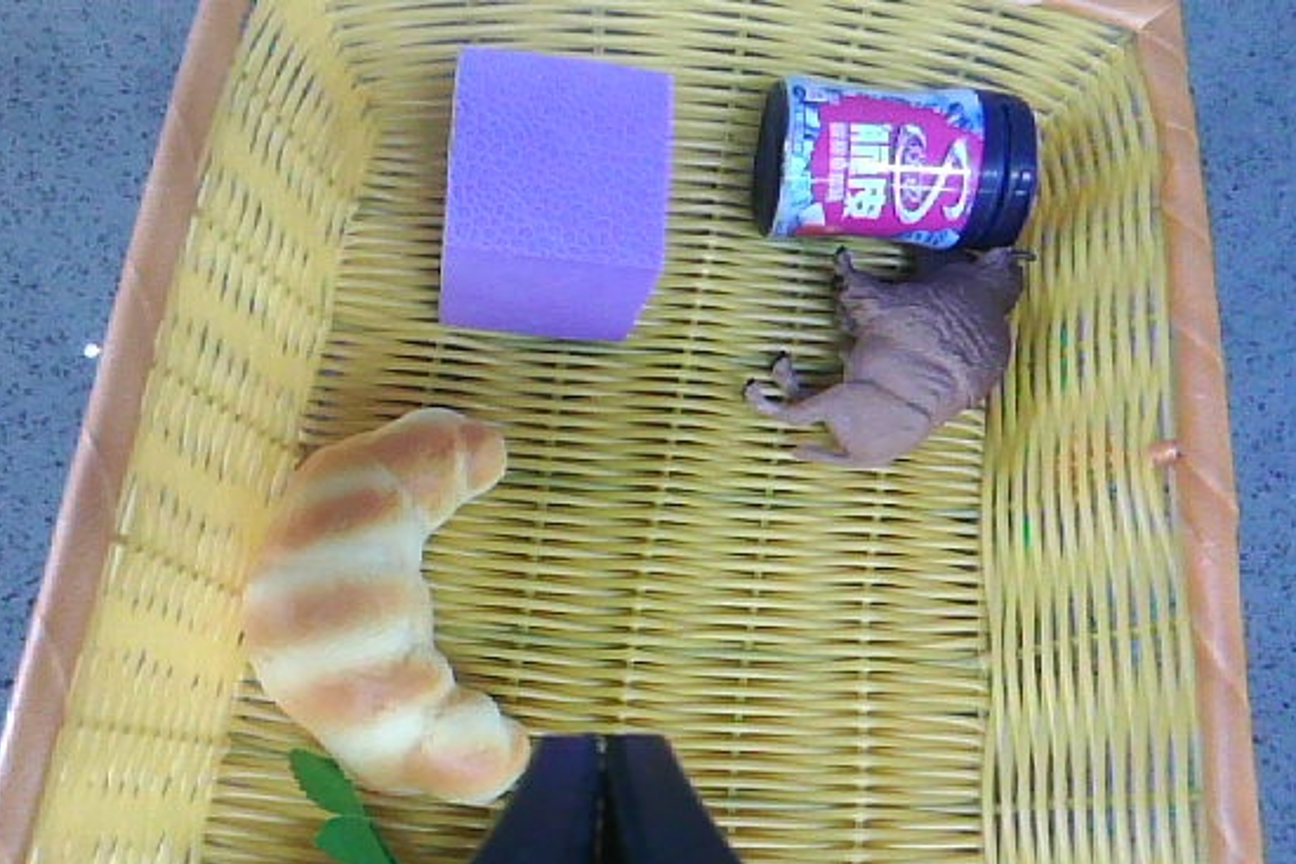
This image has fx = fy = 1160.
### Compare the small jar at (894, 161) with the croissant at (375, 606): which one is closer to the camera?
croissant

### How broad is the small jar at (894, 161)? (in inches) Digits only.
1.7

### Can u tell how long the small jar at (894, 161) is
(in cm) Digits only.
8.5

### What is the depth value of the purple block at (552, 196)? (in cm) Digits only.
31.5

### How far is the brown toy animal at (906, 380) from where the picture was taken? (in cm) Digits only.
34.6

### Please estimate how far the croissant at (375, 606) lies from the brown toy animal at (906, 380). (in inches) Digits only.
6.6

